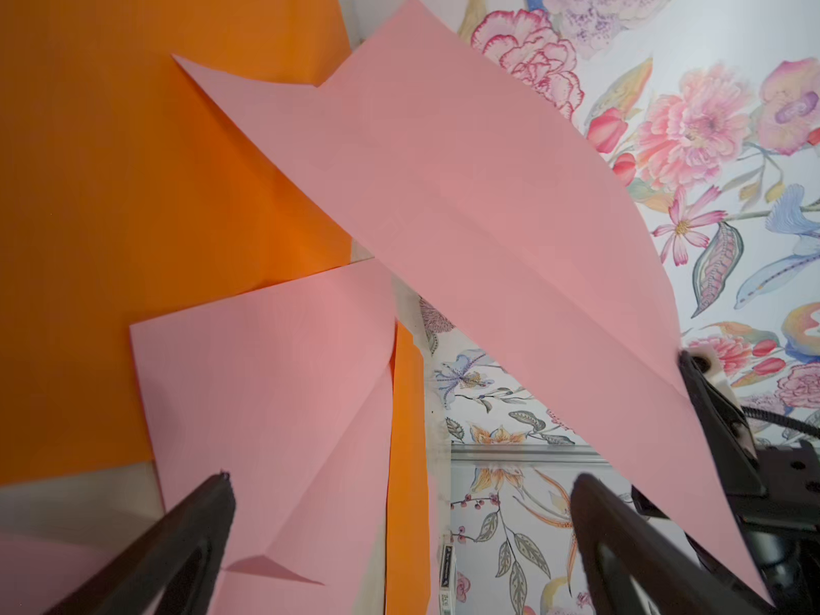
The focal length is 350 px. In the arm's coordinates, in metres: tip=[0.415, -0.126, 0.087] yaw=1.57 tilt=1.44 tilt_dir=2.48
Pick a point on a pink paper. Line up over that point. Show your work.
Pink paper: at (265, 381)
Spot straight below the gripper: (180, 492)
Error right in the picture ~ 0.033 m
Error up in the picture ~ 0.040 m
Picture right, in the arm's axes = (cos(yaw), sin(yaw)) = (cos(1.57), sin(1.57)) = (0.001, 1.000)
Picture up, in the arm's axes = (-sin(yaw), cos(yaw)) = (-1.000, 0.001)
Move = error right * picture right + error up * picture up = 0.033 * (0.001, 1.000) + 0.040 * (-1.000, 0.001) = (-0.040, 0.033) m
New position = tip + move = (0.415, -0.126) + (-0.040, 0.033) = (0.375, -0.093) m
Distance to move = sqrt((-0.040)**2 + 0.033**2) = 0.052 m
Lined up to begin with (within 0.02 m)? 0.052 >= 0.02, so no
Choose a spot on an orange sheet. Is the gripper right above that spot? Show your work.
Orange sheet: at (105, 210)
Spot straight below the gripper: (180, 492)
Error right in the picture ~ -0.049 m
Error up in the picture ~ 0.066 m
Picture right, in the arm's axes = (cos(yaw), sin(yaw)) = (cos(1.57), sin(1.57)) = (0.001, 1.000)
Picture up, in the arm's axes = (-sin(yaw), cos(yaw)) = (-1.000, 0.001)
Move = error right * picture right + error up * picture up = -0.049 * (0.001, 1.000) + 0.066 * (-1.000, 0.001) = (-0.066, -0.049) m
New position = tip + move = (0.415, -0.126) + (-0.066, -0.049) = (0.349, -0.175) m
Distance to move = sqrt((-0.066)**2 + (-0.049)**2) = 0.082 m
Lined up (within 0.02 m)? 0.082 >= 0.02, so no
